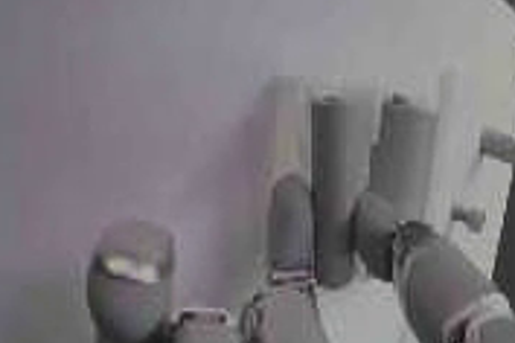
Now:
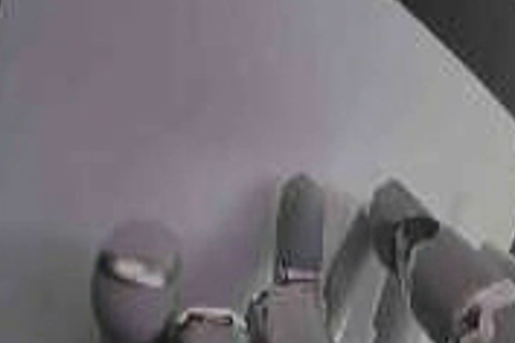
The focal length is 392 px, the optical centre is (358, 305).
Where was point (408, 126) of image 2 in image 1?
[380, 7]
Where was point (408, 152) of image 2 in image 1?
[386, 36]
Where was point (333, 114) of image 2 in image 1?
[288, 1]
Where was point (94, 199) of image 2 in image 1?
[31, 141]
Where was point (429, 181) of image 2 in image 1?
[415, 68]
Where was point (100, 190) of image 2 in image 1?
[36, 130]
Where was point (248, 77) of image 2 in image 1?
out of view
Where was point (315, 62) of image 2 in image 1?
out of view
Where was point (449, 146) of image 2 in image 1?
[432, 28]
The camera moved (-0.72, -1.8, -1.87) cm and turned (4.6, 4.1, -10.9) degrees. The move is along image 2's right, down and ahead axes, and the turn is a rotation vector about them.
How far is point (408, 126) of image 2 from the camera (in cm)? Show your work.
Same point in image 1: (380, 7)
Lens distortion: too large to triangulate
Depth ≈ 16.7 cm
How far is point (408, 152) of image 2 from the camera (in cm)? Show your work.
Same point in image 1: (386, 36)
Lens distortion: too large to triangulate
Depth ≈ 17.5 cm
